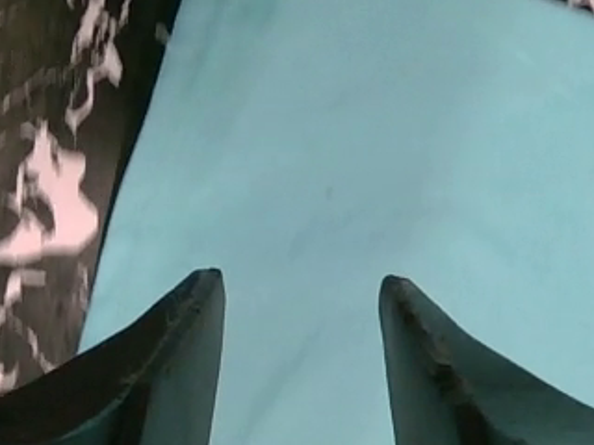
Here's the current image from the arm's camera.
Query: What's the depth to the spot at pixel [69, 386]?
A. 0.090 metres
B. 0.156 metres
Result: A
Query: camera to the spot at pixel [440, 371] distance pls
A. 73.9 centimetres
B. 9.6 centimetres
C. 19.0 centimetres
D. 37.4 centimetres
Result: B
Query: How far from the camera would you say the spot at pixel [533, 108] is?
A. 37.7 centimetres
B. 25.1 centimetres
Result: B
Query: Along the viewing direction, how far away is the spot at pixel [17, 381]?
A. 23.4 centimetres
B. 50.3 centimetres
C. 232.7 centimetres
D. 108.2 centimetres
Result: A
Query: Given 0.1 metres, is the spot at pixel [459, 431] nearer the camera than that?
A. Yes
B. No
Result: A
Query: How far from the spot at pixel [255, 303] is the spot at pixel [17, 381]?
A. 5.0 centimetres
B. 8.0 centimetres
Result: B
